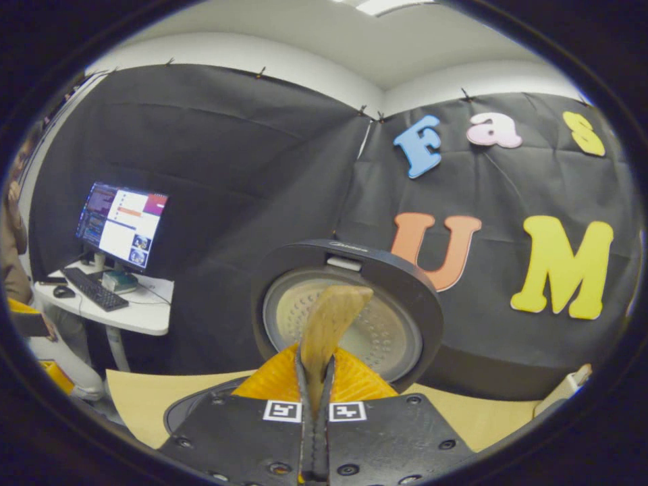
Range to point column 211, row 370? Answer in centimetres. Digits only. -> 83.6
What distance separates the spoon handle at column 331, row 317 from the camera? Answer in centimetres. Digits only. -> 10.8
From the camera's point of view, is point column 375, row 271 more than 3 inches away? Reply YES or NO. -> YES
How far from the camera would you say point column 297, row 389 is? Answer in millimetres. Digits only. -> 80
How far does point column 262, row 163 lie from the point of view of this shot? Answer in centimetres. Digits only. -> 96.3
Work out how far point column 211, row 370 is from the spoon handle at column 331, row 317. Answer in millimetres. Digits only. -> 1150
